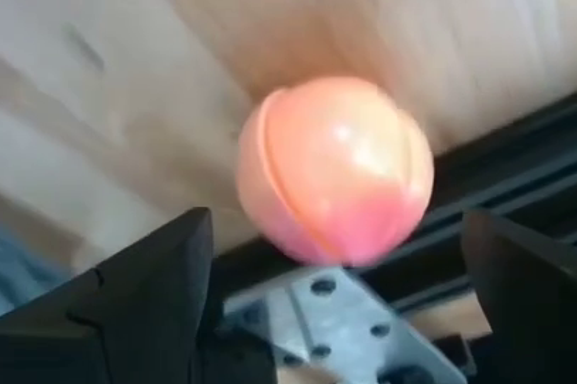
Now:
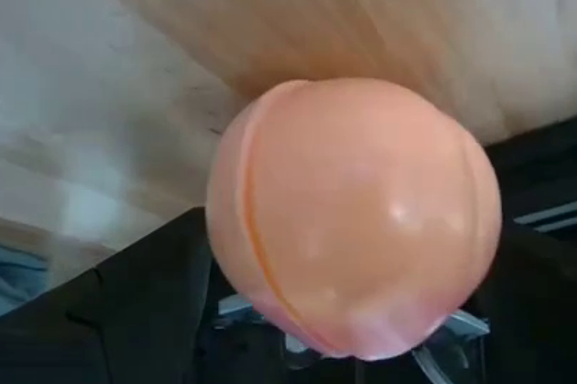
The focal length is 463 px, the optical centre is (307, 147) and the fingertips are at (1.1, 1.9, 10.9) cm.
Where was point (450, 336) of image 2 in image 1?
out of view
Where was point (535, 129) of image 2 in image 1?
[463, 144]
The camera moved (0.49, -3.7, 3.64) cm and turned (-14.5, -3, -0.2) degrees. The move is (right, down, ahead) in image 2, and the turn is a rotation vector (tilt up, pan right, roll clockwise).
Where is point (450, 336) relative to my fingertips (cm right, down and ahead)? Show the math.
In image 1: out of view, so can't triangulate
Depth by eye ≈ 24.0 cm
Right of the camera = (x − centre x) × depth / focal length = (450 − 307) × 24.0 / 463 = 7.4 cm
Down from the camera = (y − centre y) × depth / focal length = (336 − 147) × 24.0 / 463 = 9.8 cm
Offset = (right, down, depth) − fingertips = (7.4, 9.8, 24.0) − (1.1, 1.9, 10.9) = (6.3, 7.9, 13.1) cm
Would the fingertips close on that exact spot? no
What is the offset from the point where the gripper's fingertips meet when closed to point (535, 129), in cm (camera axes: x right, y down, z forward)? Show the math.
In image 1: (463, 144)
Lens distortion: small
With the camera's turn undone = (463, 144) rotated by (14.5, 3, 0.2) degrees = (497, 23)
Shift in y = 23 − 129 = -106 px
Pixels from centre = 23 − 147 = -124 px
Depth = (focal length × move down − pixels from centre × move ahead) / shift = (463 × (-3.7) − (-124) × 3.64) / (-106) = (-1713.1 − (-451.36)) / (-106) = -1261.74 / (-106) = 11.9 cm
Right of the camera = (x − centre x) × depth / focal length = (535 − 307) × 11.9 / 463 = 5.9 cm
Down from the camera = (y − centre y) × depth / focal length = (129 − 147) × 11.9 / 463 = -0.5 cm
Offset = (right, down, depth) − fingertips = (5.9, -0.5, 11.9) − (1.1, 1.9, 10.9) = (4.8, -2.4, 1.0) cm
Would the fingertips close on that exact spot? no
